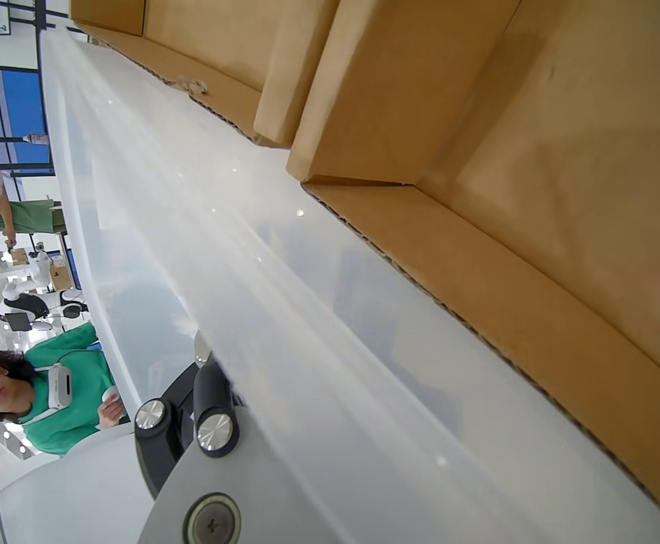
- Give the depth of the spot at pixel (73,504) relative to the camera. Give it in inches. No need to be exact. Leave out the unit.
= 11
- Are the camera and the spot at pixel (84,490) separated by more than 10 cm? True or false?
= true
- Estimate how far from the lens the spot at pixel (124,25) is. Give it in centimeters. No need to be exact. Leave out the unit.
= 22
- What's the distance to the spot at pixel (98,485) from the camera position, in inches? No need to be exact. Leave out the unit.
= 12
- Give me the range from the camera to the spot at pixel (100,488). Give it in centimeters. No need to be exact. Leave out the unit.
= 30
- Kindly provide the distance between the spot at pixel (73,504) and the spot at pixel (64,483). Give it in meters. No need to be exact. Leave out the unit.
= 0.03
